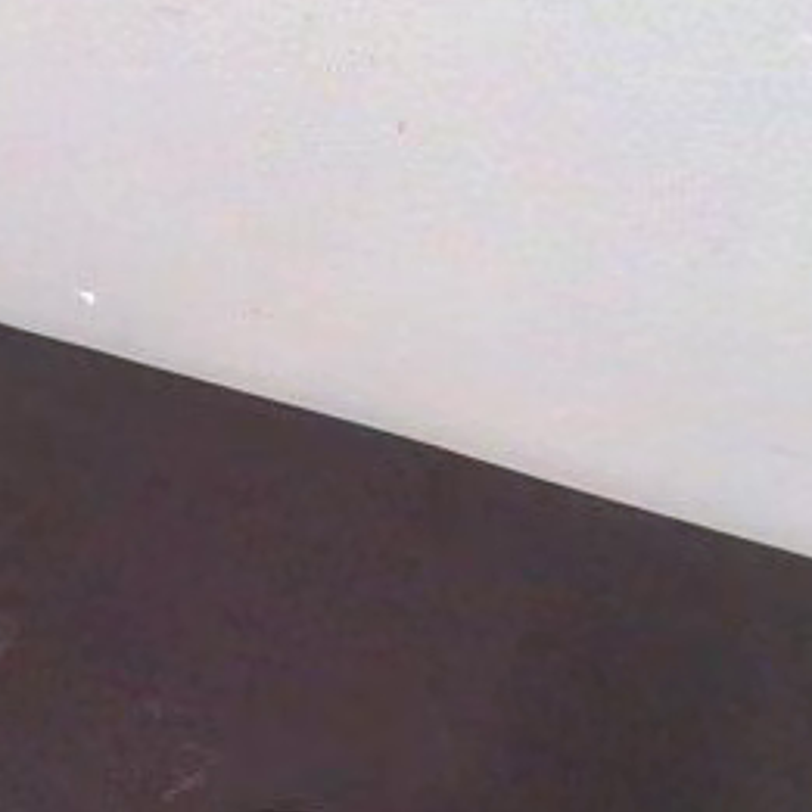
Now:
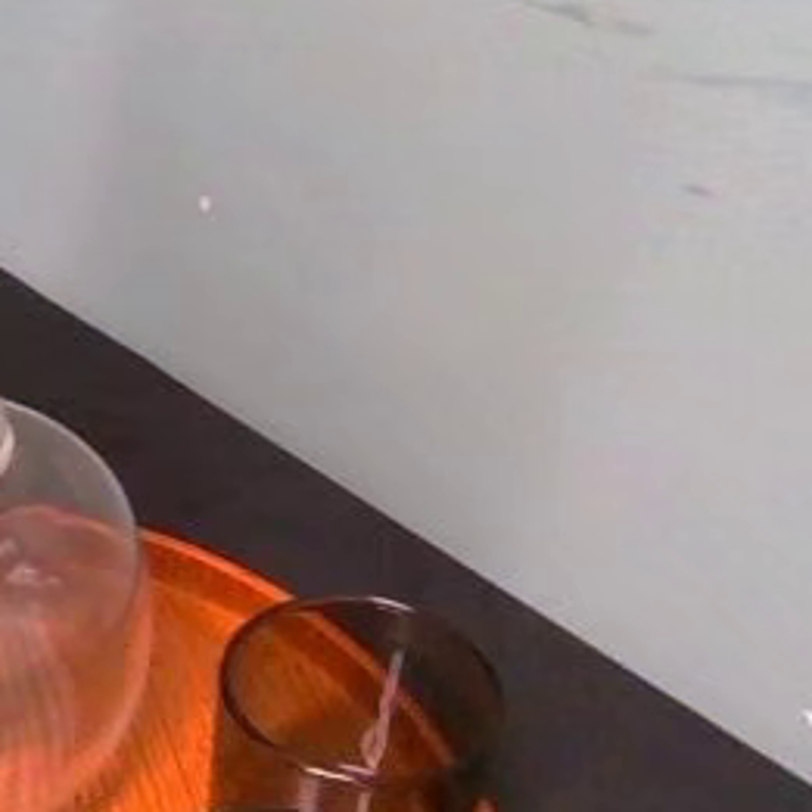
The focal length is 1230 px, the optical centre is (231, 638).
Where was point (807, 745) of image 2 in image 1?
[89, 321]
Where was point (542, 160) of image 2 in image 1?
out of view
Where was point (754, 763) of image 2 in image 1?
[49, 347]
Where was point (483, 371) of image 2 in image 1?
out of view
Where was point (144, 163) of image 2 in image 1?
out of view
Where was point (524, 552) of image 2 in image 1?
out of view
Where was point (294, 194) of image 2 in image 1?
out of view
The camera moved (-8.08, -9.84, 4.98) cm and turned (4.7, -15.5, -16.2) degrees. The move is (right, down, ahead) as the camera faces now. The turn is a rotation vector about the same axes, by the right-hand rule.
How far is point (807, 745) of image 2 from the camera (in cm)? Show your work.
Match in image 1: (89, 321)
Lens distortion: small
Without the rotation = (89, 321) rotated by (-4.7, 15.5, 16.2) degrees = (499, 442)
Parallax in x = 499 - 807 = -308 px
Pixels from centre = 499 - 231 = 268 px
Depth = (focal length * move right - pixels from centre * move ahead) / parallax = (1230 * (-8.08) - 268 * 4.98) / (-308) = (-9938.4 - 1334.64) / (-308) = -11273.04 / (-308) = 36.6 cm
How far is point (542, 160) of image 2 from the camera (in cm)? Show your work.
Match in image 1: out of view, so can't triangulate
Estimated depth: about 37.0 cm
